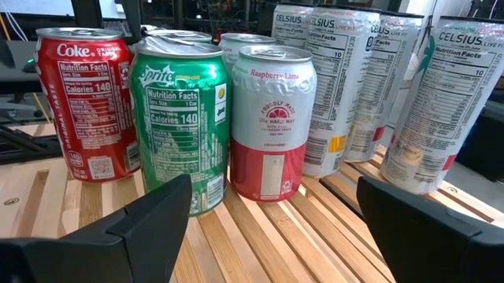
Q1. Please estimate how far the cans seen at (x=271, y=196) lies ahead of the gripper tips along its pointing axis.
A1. about 8.8cm

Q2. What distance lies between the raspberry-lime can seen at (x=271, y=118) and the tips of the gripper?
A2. about 7.8cm

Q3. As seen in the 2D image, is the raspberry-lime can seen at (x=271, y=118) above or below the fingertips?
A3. above

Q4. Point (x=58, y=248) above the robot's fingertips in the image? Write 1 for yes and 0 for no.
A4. 0

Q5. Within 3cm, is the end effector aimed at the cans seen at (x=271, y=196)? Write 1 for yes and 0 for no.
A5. 0

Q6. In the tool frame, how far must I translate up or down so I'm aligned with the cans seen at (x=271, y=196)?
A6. down: 6.2cm

